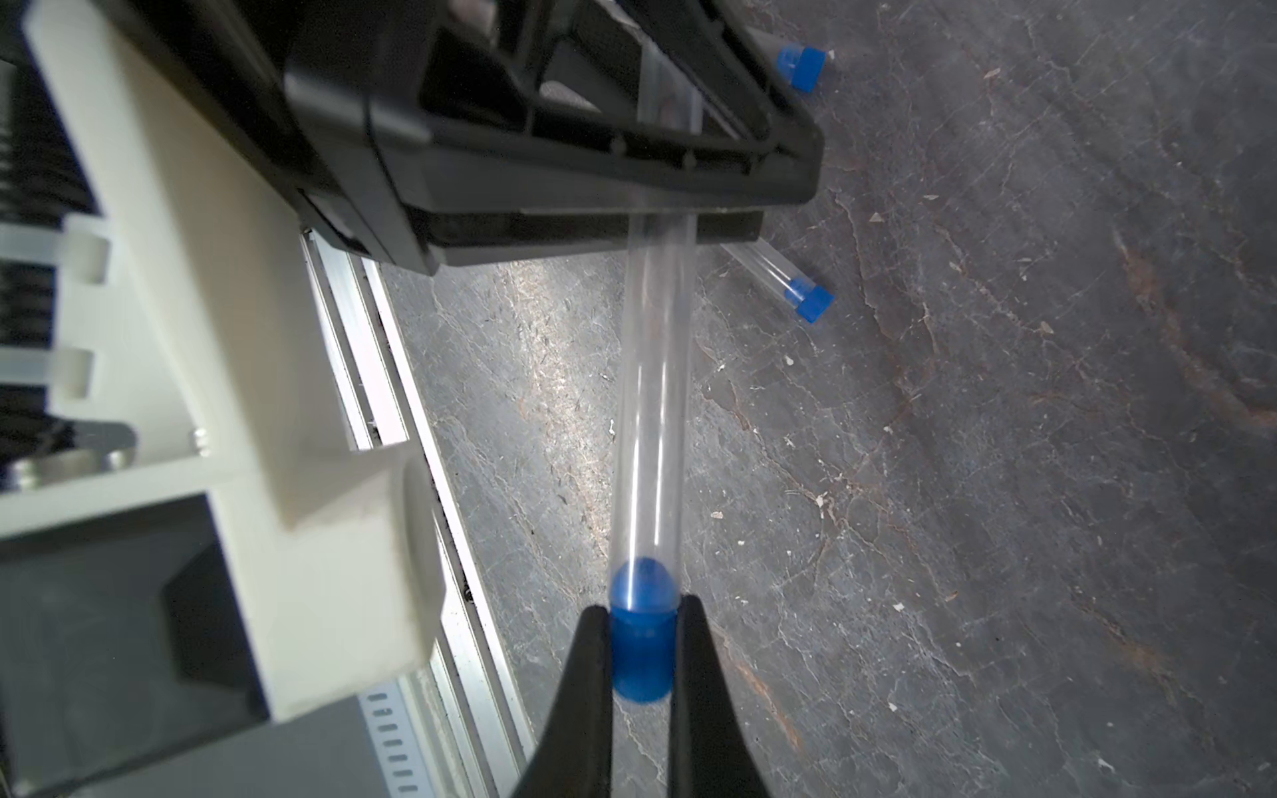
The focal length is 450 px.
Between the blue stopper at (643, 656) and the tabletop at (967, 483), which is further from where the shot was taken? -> The tabletop
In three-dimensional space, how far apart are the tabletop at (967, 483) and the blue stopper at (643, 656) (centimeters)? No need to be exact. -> 21 centimeters
